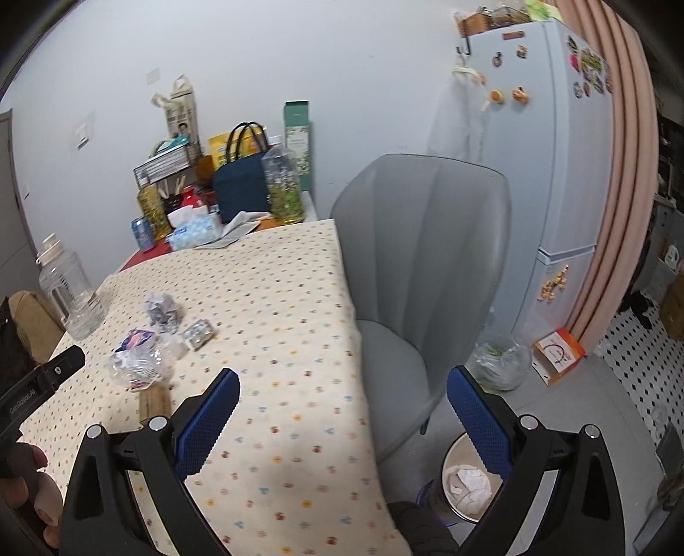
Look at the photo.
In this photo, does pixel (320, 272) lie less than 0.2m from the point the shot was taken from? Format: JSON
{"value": false}
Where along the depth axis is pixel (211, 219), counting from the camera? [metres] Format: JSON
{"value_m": 0.603}
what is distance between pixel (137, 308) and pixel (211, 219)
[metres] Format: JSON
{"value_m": 0.301}
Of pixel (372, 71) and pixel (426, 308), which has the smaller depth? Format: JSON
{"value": "pixel (426, 308)"}
